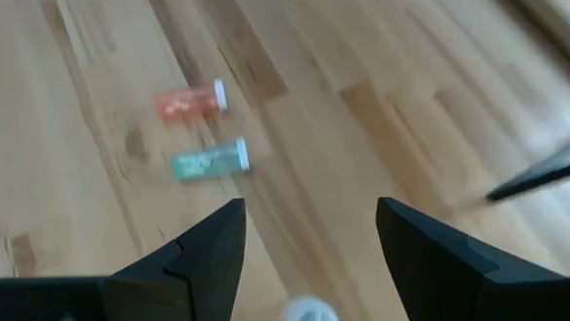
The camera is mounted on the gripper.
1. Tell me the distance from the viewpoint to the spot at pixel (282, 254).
I'd estimate 262 mm.
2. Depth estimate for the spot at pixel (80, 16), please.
Close to 327 mm.
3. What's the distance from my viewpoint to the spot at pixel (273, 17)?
Roughly 348 mm.
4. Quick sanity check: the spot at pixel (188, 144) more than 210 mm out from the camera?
Yes.
